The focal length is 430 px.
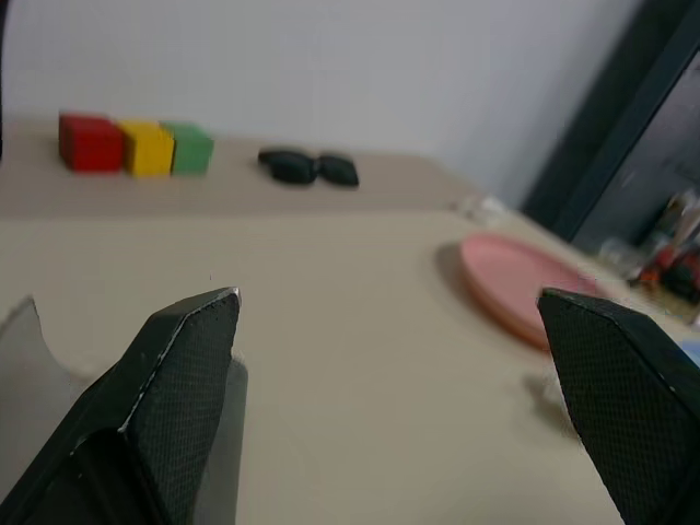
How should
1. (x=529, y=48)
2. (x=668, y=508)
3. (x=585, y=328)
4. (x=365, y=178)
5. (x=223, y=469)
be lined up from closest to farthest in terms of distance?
(x=668, y=508), (x=585, y=328), (x=223, y=469), (x=365, y=178), (x=529, y=48)

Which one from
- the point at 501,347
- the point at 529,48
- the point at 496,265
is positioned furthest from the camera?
the point at 529,48

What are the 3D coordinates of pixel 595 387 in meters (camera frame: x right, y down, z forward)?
(0.045, 0.022, 0.079)

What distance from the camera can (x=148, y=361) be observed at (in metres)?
0.06

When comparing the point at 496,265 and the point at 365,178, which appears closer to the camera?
the point at 496,265

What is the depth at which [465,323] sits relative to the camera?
38.0 cm

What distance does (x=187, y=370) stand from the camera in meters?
0.07

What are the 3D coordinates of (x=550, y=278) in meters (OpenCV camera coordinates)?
(0.236, 0.015, 0.505)

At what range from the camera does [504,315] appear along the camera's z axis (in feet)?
1.25

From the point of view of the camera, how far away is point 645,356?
6.6 centimetres

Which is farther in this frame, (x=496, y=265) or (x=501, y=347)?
(x=496, y=265)

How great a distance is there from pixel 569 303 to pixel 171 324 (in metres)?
0.08

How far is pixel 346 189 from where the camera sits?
1.832ft

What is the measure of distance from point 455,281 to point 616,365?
0.37 meters

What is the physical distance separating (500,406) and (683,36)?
1.04 metres

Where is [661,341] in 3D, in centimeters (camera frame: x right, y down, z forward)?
(5.1, 1.2, 6.9)

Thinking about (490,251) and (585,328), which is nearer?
(585,328)

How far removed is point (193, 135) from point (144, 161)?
55 millimetres

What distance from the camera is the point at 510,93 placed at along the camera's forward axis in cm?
85.4

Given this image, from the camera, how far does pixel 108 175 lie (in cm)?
38.7

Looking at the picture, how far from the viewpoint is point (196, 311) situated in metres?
0.08

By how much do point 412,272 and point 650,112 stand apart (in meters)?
0.85
